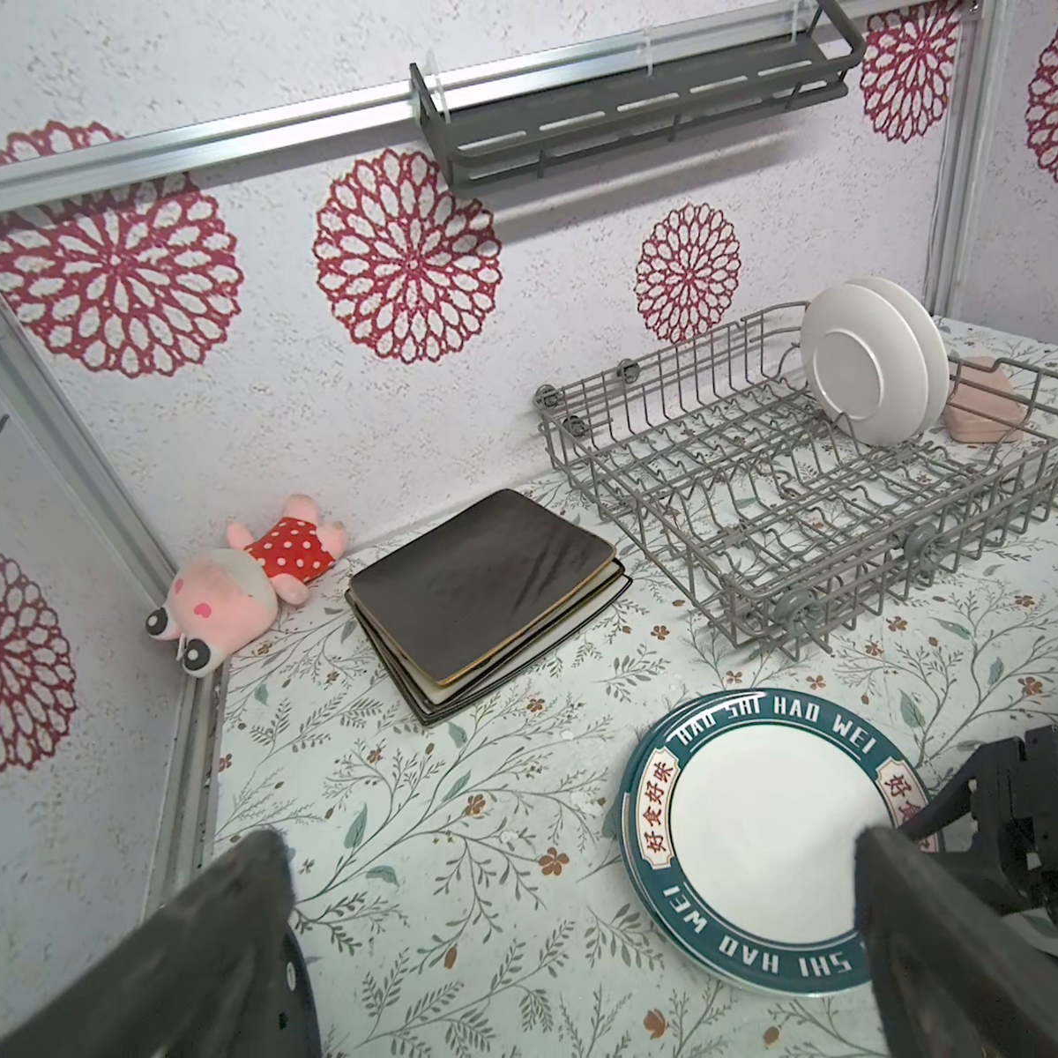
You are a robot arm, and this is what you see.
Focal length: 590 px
(1) How far into the scene is the plush toy at (213, 614), counting from the camera?
[1] 59.4 cm
[2] 30.4 cm
[3] 15.6 cm
[4] 8.0 cm
Solution: 1
(2) How much is the width of the round plate at (867, 372)?
[1] 19.1 cm
[2] 12.9 cm
Solution: 2
